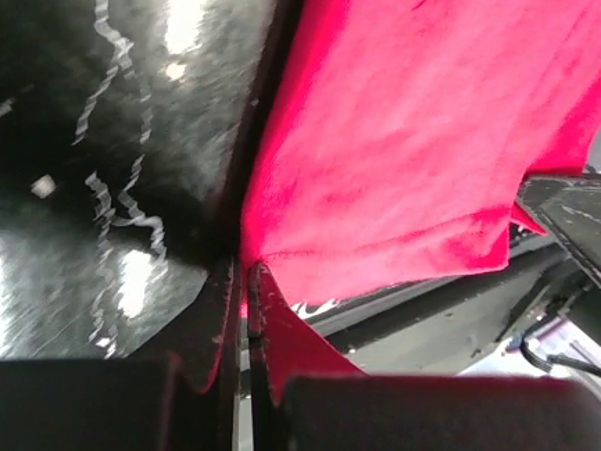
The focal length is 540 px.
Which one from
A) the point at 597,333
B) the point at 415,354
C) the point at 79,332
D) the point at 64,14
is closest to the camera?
the point at 64,14

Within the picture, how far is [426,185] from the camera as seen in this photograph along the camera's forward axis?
0.174 metres

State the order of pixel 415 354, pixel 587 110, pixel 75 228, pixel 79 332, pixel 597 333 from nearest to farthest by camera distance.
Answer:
pixel 75 228
pixel 79 332
pixel 587 110
pixel 415 354
pixel 597 333

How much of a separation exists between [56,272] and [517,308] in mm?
356

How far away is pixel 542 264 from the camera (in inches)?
14.62

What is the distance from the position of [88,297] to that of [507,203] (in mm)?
162

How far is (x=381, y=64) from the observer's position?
0.125m

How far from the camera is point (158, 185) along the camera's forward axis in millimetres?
116

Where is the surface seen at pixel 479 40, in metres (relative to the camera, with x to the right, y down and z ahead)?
(0.046, -0.048, 0.141)

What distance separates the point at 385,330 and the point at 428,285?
0.127 ft

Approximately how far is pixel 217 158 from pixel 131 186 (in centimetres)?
2.1

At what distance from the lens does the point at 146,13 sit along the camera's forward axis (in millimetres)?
87

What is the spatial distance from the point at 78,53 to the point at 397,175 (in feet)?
0.331

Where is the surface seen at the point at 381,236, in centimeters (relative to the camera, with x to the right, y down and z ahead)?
(2.6, 0.3, 17.9)

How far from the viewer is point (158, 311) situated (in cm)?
14.9

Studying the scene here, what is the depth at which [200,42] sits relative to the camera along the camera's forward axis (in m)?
0.098

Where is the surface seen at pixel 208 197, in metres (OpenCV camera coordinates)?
(-0.022, -0.007, 0.129)

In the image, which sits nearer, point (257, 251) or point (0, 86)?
point (0, 86)

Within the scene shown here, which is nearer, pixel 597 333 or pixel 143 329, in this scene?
pixel 143 329

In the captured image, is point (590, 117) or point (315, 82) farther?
point (590, 117)

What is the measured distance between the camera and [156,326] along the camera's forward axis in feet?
0.500

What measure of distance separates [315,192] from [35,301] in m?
0.073

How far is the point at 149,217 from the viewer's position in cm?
12.1
